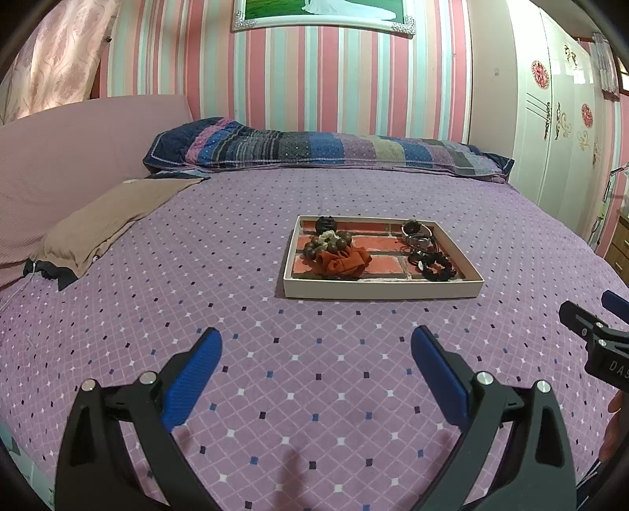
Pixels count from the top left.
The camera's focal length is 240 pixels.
Query: How far off is the shallow white tray at column 381, row 291 from whoever took this picture?
A: 8 centimeters B: 16 centimeters C: 34 centimeters D: 73 centimeters
Result: C
Query: What depth does the camera see the patchwork pillow at column 322, row 151 at?
A: 61 centimeters B: 204 centimeters C: 112 centimeters
Result: C
Query: What's the distance between the shallow white tray at column 381, row 291 and the orange scrunchie at column 344, row 263?
A: 7 centimeters B: 23 centimeters C: 13 centimeters D: 40 centimeters
Result: A
Query: Work out how far point column 284, row 124 is from the camera's viewpoint.
A: 112 centimeters B: 229 centimeters C: 327 centimeters D: 160 centimeters
Result: D
Query: For this image, is the camera closer to point column 179, row 154 or not, when compared with point column 351, row 89?
A: Yes B: No
Result: A
Query: Which sits closer to the camera, point column 272, row 353 or the orange scrunchie at column 344, row 263, in this frame?
A: the orange scrunchie at column 344, row 263 B: point column 272, row 353
Result: B
